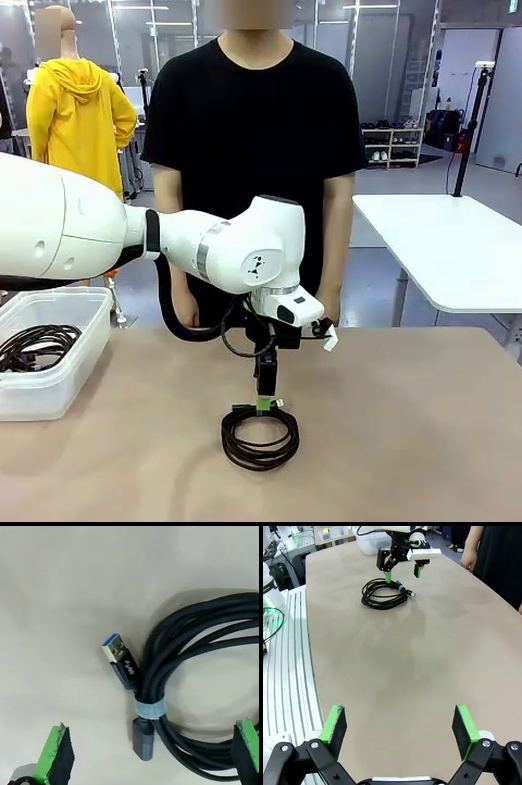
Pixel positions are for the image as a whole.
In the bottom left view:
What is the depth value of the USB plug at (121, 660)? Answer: 6.4 inches or so.
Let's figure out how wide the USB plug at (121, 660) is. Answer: Maybe 0.5 inches.
